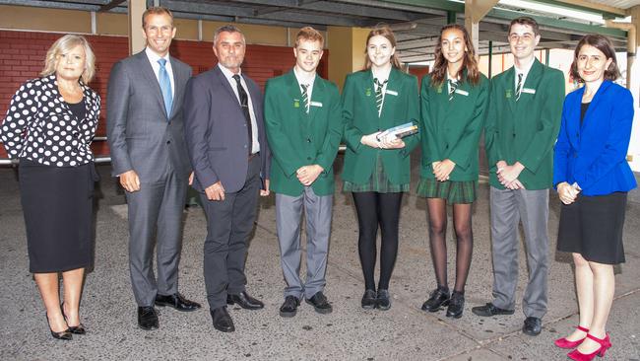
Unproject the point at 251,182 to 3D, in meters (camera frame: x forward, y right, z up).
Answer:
(3.49, -0.43, -0.02)

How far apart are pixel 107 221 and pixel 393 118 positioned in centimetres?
423

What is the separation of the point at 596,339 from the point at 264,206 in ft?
15.7

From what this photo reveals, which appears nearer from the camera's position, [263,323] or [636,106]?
[263,323]

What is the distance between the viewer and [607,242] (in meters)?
2.84

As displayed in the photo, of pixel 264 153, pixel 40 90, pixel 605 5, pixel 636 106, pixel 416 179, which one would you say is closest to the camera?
pixel 40 90

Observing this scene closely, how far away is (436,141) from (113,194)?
6055 mm

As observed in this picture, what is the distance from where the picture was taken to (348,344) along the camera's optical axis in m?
3.12

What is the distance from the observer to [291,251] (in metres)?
3.54

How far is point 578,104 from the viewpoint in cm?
293

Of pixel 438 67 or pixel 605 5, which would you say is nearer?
pixel 438 67

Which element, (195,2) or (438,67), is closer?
(438,67)

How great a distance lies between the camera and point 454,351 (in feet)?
10.00

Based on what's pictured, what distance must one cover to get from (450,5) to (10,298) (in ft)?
28.0

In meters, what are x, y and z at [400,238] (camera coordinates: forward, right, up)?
(5.64, 0.81, -0.58)

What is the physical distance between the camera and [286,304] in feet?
11.7

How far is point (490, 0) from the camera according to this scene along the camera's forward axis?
27.4 ft

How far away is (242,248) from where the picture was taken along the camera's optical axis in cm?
361

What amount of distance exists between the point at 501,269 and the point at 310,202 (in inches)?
48.7

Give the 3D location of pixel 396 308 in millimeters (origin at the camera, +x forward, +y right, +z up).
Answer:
(3684, 500, -836)

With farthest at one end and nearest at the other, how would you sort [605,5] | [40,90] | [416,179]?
[605,5]
[416,179]
[40,90]

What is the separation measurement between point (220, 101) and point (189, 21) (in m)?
10.6

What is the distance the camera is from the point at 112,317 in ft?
11.6
